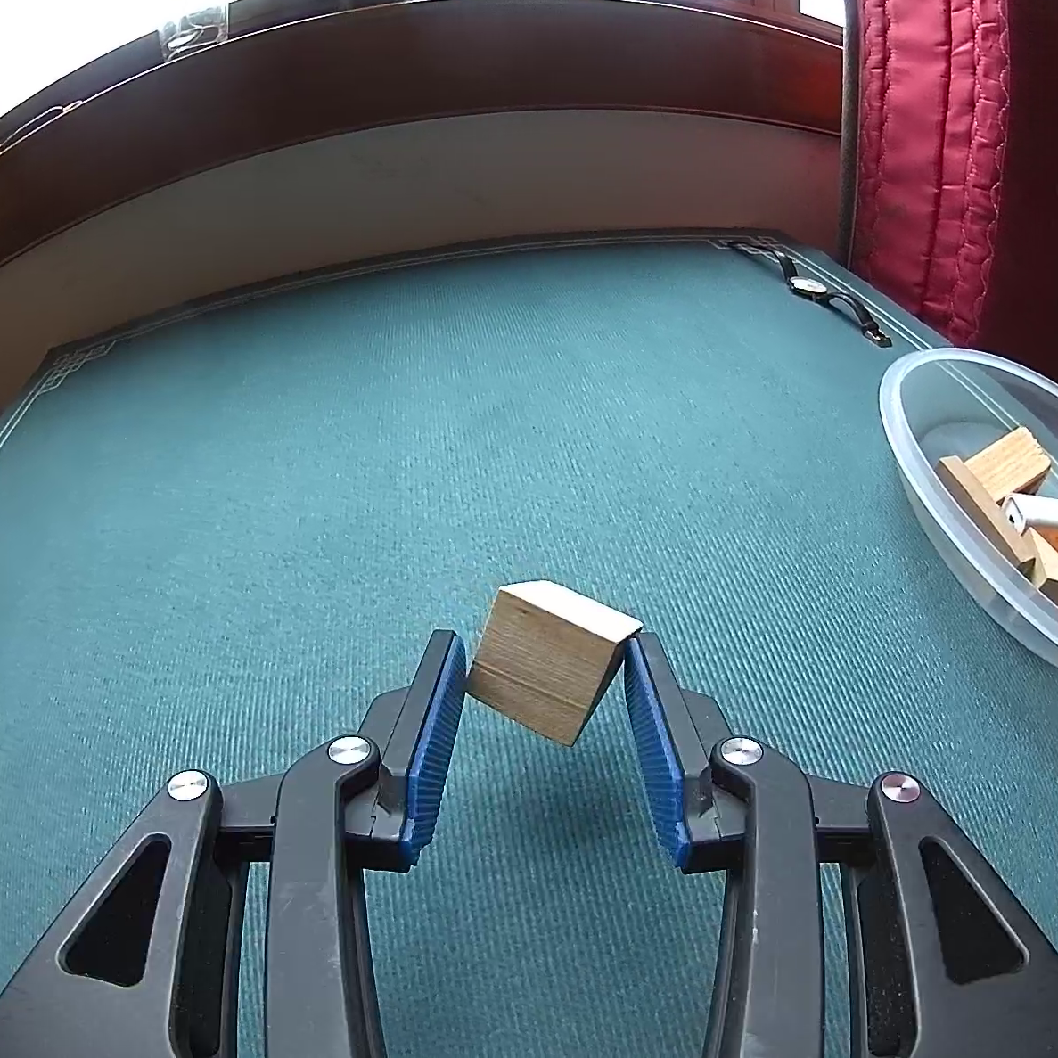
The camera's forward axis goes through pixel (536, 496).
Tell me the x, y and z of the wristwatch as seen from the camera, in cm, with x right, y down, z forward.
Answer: (21.4, -17.4, 37.5)
